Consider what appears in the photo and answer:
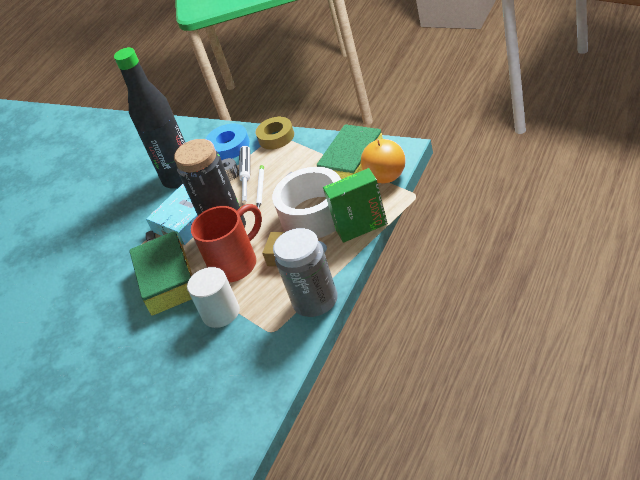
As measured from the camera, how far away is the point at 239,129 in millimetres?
1422

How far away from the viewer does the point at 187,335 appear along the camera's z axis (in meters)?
1.151

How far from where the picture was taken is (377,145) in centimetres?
124.4

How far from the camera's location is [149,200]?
1.376 metres

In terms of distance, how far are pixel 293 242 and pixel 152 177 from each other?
0.435 meters

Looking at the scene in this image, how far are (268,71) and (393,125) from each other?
558 millimetres

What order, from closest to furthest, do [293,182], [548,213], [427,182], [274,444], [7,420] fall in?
[274,444] → [7,420] → [293,182] → [548,213] → [427,182]

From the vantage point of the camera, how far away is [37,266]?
1.325m

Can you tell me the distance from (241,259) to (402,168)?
265 mm

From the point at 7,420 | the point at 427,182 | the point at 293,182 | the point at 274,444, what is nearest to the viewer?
the point at 274,444

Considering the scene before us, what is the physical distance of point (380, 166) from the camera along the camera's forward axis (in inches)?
48.55

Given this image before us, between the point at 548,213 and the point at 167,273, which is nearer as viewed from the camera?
the point at 167,273

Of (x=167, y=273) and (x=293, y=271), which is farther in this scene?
(x=167, y=273)

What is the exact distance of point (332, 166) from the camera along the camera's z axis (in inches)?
50.75

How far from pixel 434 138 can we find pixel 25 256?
1322mm

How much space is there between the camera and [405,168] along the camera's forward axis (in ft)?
4.222

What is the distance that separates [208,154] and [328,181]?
182 millimetres

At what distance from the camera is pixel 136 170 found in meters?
1.442

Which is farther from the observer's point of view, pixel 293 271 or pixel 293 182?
pixel 293 182

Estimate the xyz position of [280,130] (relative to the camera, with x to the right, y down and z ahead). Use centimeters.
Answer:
(-6.4, -17.7, 142.3)

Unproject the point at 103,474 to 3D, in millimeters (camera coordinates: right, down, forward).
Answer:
(-252, 273, 1025)

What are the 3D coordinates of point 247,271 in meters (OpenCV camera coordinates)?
(-0.099, 0.043, 1.202)

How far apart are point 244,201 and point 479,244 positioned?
91.0 cm
